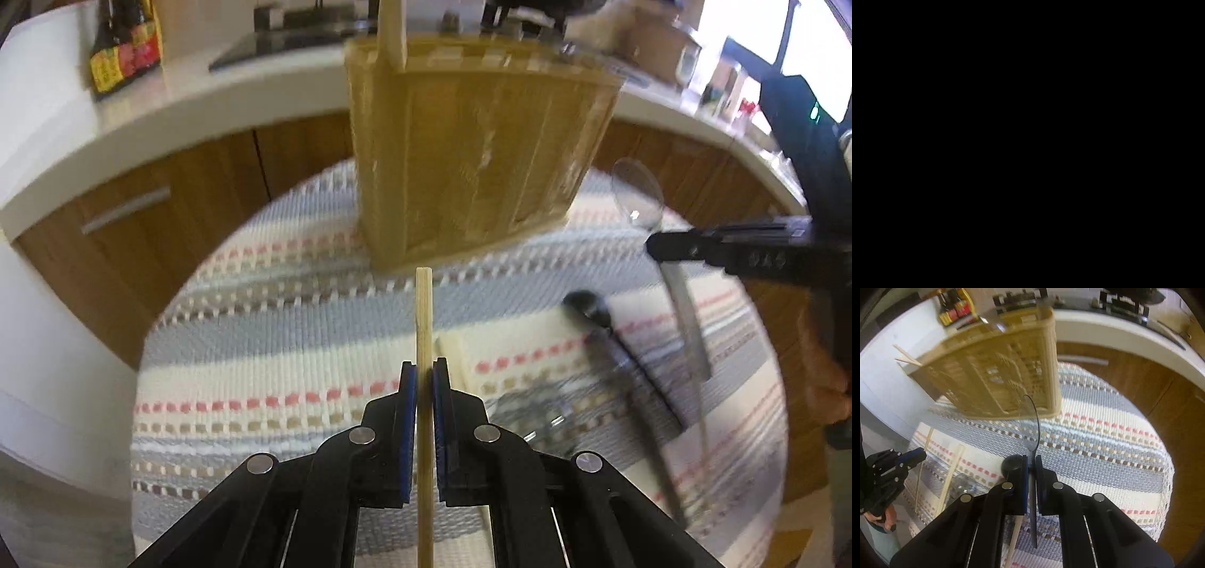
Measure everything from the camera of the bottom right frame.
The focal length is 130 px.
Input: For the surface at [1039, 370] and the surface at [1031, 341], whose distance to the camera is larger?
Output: the surface at [1039, 370]
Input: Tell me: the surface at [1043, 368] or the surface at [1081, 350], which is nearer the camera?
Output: the surface at [1043, 368]
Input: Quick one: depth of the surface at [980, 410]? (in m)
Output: 0.200 meters
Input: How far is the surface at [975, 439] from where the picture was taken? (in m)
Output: 0.206 meters
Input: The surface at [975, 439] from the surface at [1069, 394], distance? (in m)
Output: 0.173 meters
